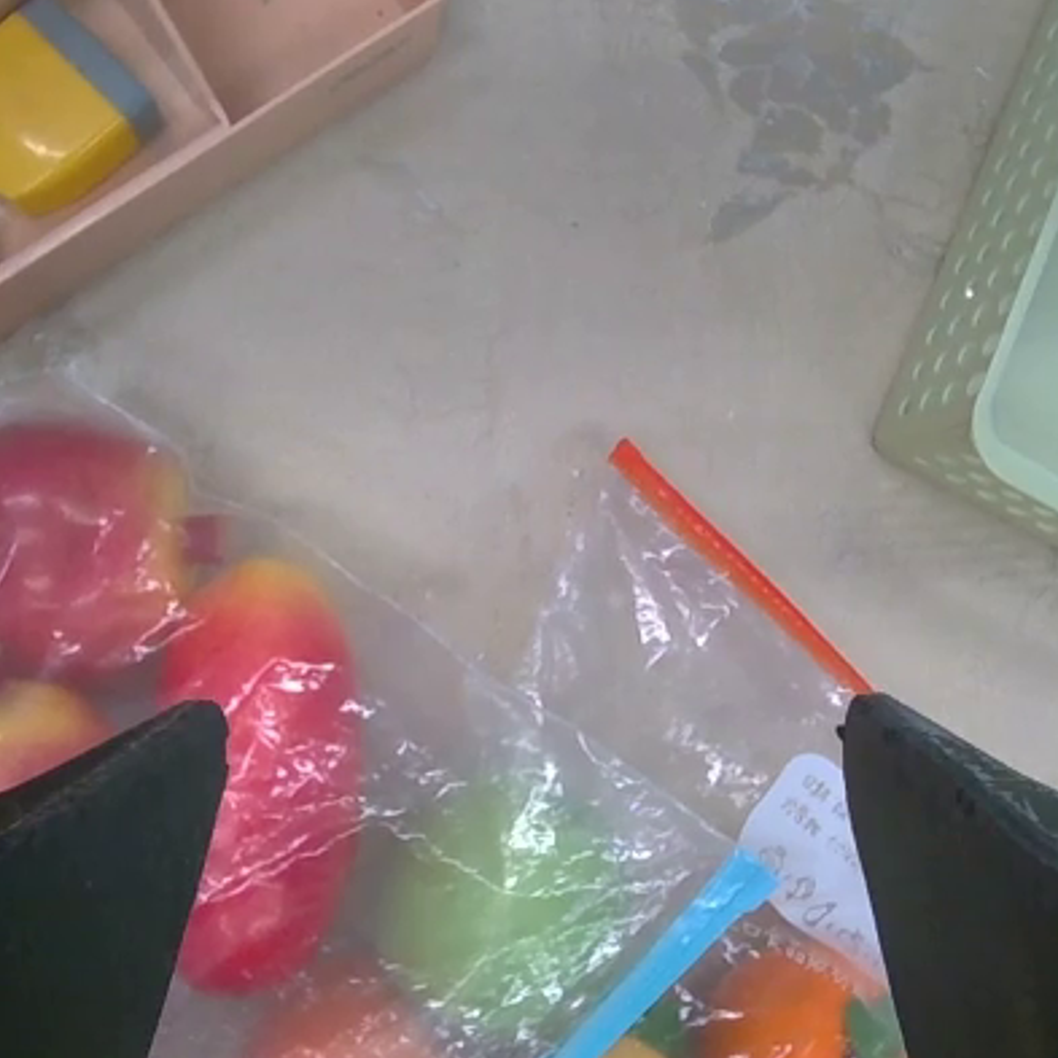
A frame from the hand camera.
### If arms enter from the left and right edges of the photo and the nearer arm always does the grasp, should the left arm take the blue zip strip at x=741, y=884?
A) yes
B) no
B

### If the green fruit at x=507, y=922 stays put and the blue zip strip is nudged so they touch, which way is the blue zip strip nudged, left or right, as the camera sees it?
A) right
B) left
B

